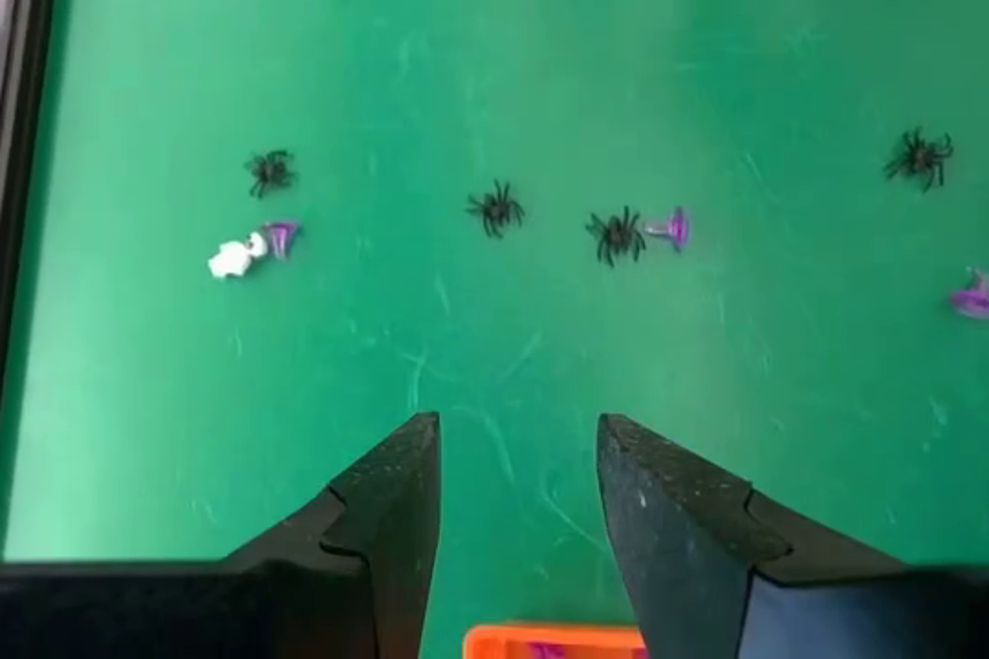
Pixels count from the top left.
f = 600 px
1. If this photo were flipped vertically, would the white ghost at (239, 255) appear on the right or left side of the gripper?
left
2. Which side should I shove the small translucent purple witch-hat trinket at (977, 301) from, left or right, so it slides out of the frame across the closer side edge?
left
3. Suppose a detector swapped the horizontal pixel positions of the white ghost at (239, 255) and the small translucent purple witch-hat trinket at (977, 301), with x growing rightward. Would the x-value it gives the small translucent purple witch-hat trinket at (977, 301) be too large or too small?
too small
